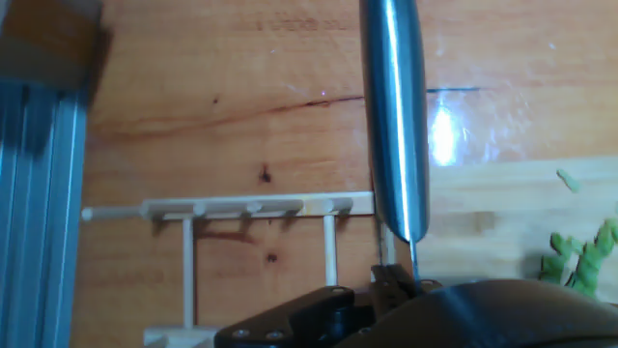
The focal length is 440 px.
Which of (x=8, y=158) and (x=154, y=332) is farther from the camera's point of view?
(x=8, y=158)

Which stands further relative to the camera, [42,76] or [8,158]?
[8,158]

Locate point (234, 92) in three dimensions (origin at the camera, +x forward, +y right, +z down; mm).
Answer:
(405, -75, -77)

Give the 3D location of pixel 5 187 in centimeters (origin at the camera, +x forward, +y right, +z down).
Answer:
(46.3, -32.8, 1.2)

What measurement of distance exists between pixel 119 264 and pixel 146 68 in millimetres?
194

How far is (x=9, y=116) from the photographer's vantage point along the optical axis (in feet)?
1.52

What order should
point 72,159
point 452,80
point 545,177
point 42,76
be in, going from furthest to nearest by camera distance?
point 72,159 → point 42,76 → point 452,80 → point 545,177

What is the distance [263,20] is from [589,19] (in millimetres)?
268

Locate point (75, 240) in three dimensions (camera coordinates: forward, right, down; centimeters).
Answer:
(44.3, -24.2, 6.5)

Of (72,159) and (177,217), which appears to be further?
(72,159)

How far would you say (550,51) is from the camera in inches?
13.54

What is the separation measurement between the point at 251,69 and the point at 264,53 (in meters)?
0.02

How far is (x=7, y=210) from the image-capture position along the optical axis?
0.46 metres

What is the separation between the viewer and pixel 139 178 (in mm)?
427

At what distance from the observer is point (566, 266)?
1.061ft

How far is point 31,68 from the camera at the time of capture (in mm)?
385

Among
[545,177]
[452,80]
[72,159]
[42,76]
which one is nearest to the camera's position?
[545,177]

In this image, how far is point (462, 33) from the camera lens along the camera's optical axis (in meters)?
0.36

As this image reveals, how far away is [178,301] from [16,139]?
0.809 feet

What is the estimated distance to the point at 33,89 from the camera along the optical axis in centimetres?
45.9

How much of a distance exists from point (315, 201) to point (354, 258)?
60mm

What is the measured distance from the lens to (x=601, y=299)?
0.32 metres

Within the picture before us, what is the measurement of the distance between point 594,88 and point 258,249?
0.999 feet
